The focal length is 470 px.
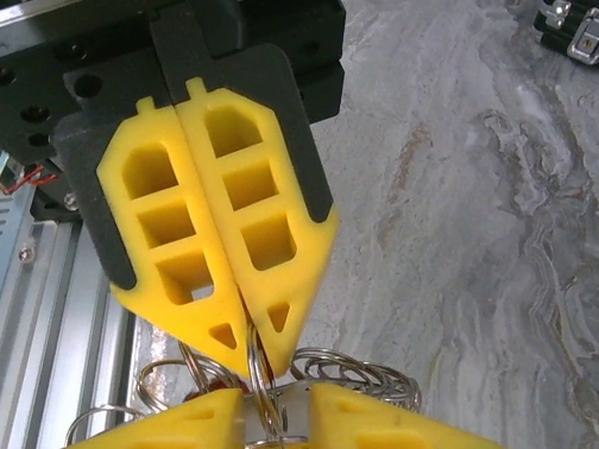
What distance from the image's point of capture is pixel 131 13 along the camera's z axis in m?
0.098

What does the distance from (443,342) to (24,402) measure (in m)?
0.257

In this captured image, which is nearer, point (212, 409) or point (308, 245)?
point (212, 409)

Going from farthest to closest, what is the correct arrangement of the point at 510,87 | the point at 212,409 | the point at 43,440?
1. the point at 510,87
2. the point at 43,440
3. the point at 212,409

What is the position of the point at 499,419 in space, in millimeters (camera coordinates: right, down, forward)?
(109, 107, 257)

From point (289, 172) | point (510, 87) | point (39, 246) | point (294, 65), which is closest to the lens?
point (289, 172)

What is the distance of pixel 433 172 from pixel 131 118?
0.292 m

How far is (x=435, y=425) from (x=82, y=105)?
93 millimetres

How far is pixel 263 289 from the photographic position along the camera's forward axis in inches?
3.89

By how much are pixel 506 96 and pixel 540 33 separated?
95 millimetres

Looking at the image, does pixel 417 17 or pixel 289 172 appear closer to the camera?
pixel 289 172

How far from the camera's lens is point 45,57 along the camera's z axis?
0.323 feet

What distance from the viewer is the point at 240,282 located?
0.322 ft

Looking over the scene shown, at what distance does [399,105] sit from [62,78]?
330 millimetres

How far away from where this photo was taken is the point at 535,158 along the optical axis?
0.358 metres

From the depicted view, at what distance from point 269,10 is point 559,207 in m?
0.282

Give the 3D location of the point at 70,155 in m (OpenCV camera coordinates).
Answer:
(-0.048, -0.015, 0.095)

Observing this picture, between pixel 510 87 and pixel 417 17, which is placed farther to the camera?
pixel 417 17

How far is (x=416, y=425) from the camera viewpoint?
0.238 feet

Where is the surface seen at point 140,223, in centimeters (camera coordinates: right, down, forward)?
(-3.4, 0.0, 9.6)

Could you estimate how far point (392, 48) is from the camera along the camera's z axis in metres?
0.439

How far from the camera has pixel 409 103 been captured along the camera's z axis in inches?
15.61

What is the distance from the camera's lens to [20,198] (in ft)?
1.165
